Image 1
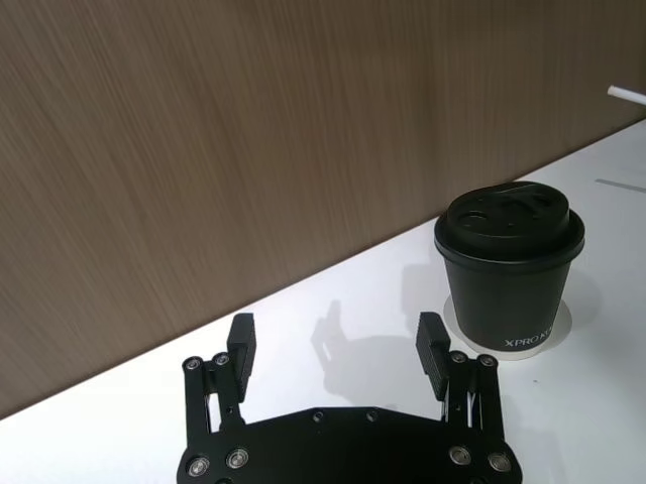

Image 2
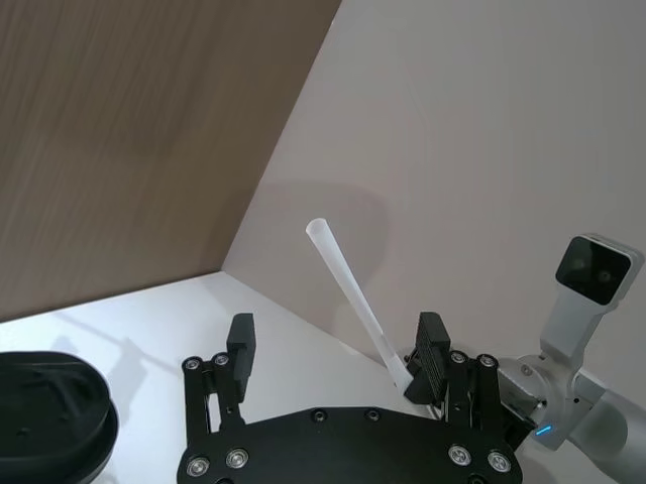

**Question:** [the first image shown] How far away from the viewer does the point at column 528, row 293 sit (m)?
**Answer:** 0.241 metres from the camera.

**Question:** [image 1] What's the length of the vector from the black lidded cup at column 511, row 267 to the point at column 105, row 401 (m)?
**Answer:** I get 0.333 metres.

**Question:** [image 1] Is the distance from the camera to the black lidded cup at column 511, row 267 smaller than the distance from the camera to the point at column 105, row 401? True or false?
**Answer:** true

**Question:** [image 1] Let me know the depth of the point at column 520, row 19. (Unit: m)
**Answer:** Around 0.436 metres.

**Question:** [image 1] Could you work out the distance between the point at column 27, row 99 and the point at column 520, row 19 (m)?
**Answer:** That's roughly 0.477 metres.

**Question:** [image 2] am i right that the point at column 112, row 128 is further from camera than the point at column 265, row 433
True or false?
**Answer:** true

